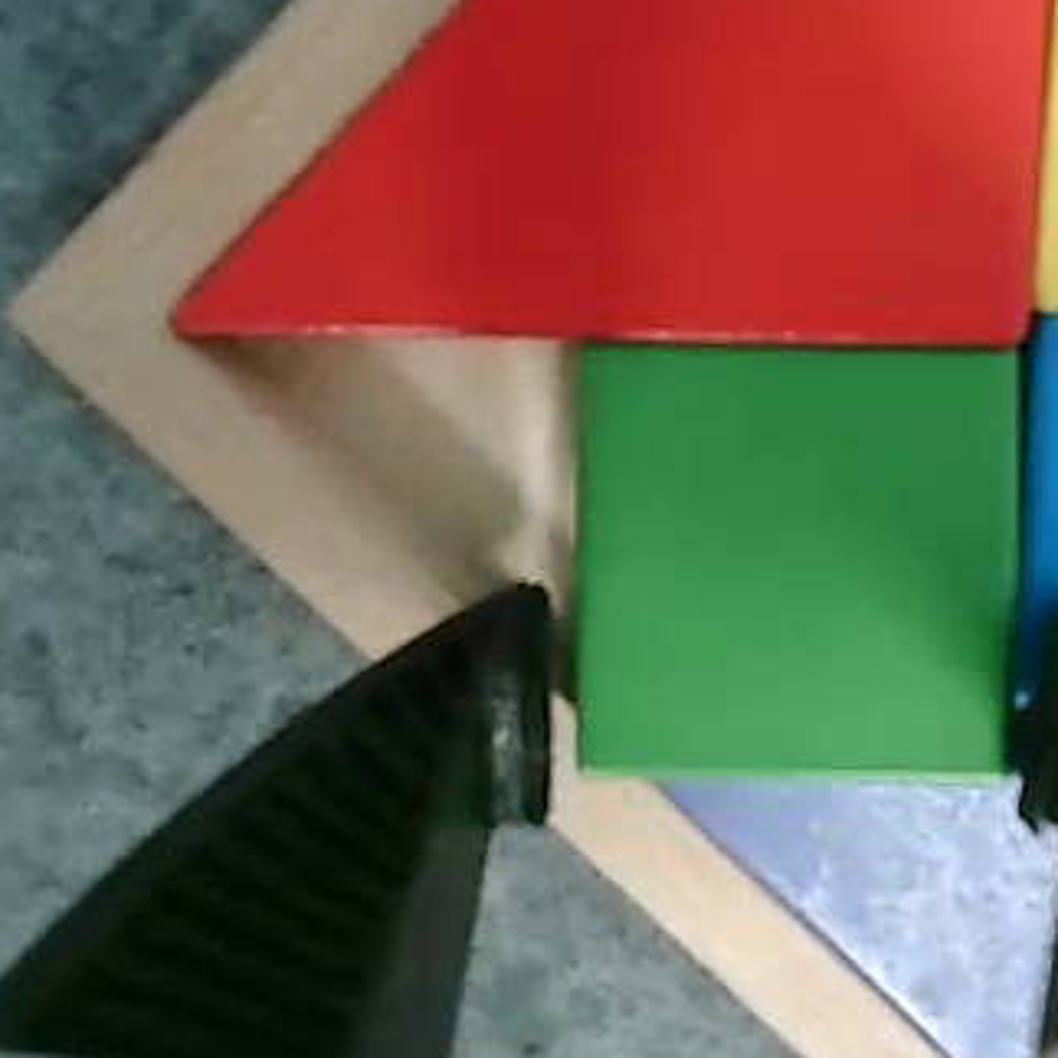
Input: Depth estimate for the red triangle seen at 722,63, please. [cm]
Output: Approximately 11.3 centimeters.
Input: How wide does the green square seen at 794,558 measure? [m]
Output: Approximately 0.036 meters.
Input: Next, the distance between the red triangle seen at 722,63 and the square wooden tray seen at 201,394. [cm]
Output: Approximately 5.1 centimeters.
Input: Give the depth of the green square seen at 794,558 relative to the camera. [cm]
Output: Approximately 12.1 centimeters.
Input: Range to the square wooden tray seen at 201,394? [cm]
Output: Approximately 12.3 centimeters.
